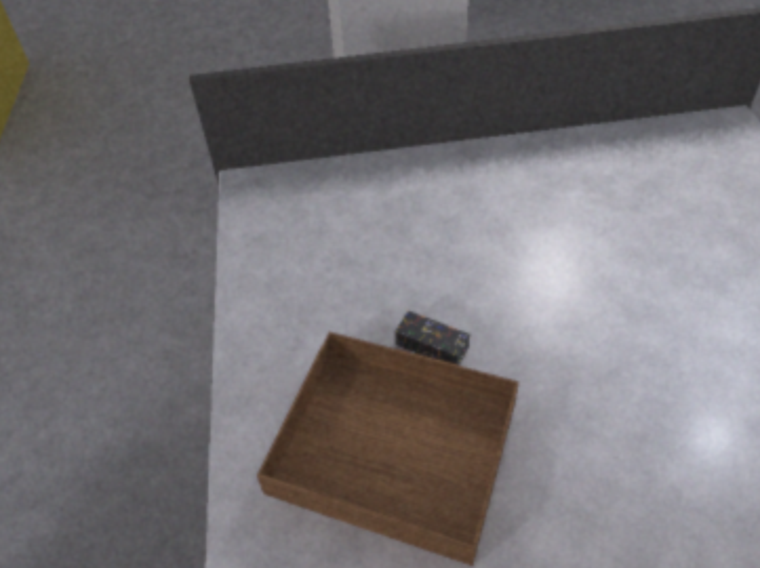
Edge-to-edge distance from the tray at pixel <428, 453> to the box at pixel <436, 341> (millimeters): 29
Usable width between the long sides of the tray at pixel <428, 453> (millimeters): 245
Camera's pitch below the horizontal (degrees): 49
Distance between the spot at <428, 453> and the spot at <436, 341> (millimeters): 176
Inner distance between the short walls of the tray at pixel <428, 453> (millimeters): 289
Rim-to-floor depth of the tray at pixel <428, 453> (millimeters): 52
